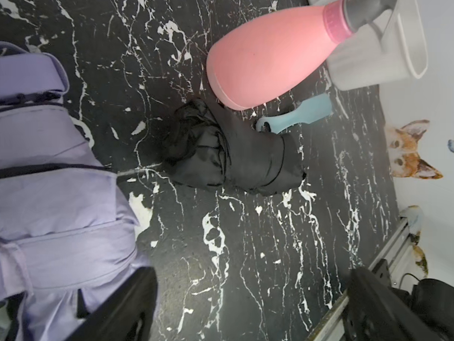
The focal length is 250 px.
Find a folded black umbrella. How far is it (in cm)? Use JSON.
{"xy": [237, 156], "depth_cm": 21.6}
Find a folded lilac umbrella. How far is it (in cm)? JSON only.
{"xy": [36, 192], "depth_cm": 13.1}
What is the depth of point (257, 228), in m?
0.302
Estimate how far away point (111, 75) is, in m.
0.210
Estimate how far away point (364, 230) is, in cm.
50.2
